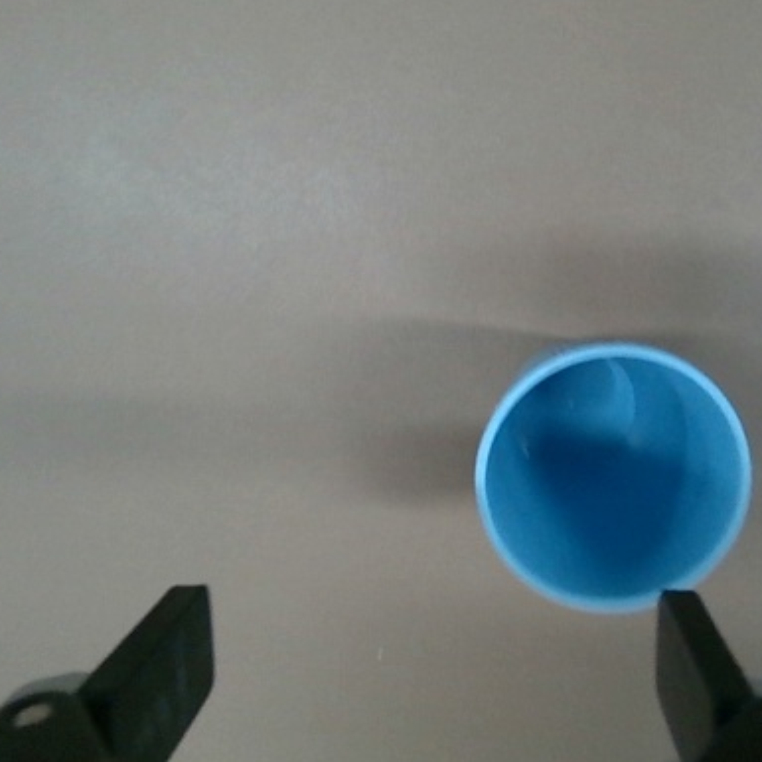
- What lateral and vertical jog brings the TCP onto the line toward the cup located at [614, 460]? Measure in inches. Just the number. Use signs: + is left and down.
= [-2.6, 0.0]
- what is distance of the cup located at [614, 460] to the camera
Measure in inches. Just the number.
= 12.7
